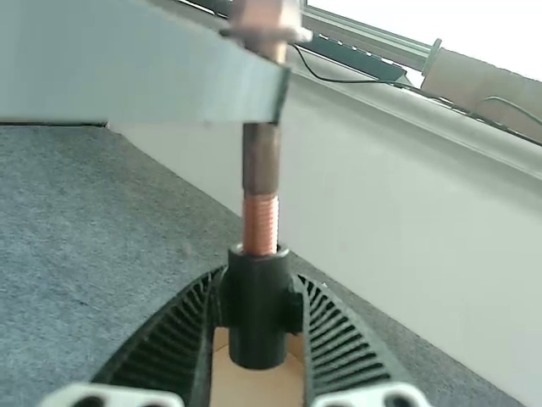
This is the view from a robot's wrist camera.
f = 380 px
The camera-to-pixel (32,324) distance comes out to 31.2 cm.
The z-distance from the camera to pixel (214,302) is 10.8 cm.
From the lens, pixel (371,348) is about 8.8 cm away.
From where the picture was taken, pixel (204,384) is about 8.1 cm away.
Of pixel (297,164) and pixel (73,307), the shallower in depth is pixel (73,307).
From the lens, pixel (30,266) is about 36.8 cm away.
